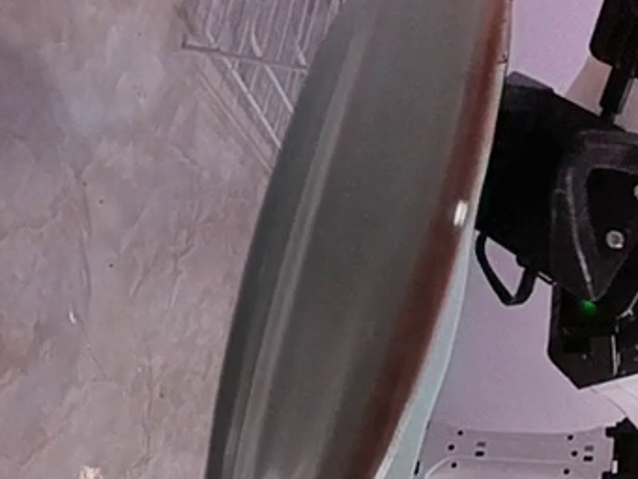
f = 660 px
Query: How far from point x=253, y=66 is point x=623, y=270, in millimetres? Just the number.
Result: 320
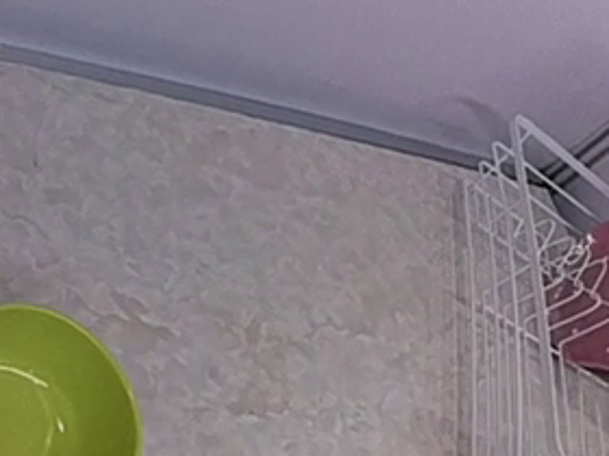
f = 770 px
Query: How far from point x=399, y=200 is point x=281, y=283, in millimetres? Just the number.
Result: 216
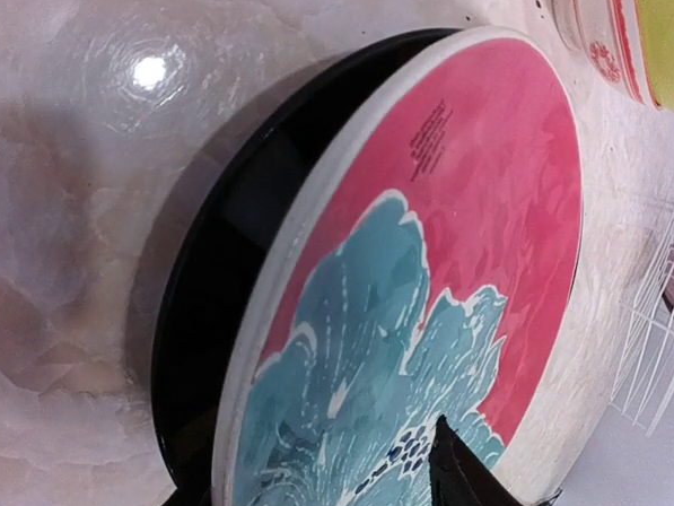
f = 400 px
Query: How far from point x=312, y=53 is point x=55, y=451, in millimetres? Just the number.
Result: 149
